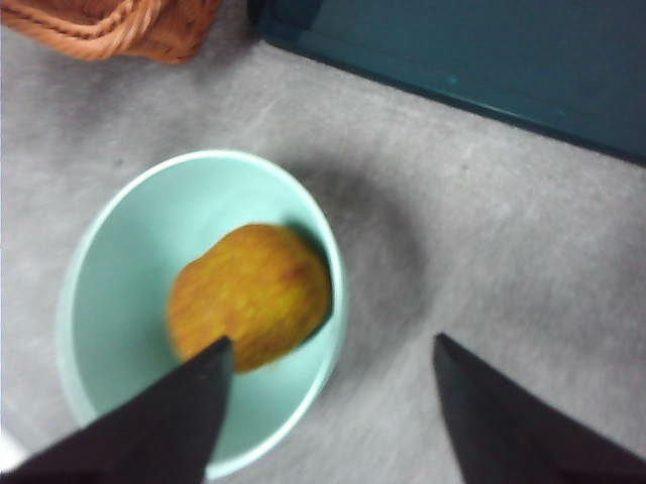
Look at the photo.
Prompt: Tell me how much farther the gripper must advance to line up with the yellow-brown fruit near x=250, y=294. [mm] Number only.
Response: 53

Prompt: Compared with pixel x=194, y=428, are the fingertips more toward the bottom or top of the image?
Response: top

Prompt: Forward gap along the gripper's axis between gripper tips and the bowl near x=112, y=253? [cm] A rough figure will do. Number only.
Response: 8

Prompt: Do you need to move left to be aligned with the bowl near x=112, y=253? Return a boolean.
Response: true

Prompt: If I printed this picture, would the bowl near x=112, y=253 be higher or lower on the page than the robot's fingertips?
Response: higher

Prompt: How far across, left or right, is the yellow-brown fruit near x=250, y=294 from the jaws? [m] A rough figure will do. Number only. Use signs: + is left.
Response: +0.03

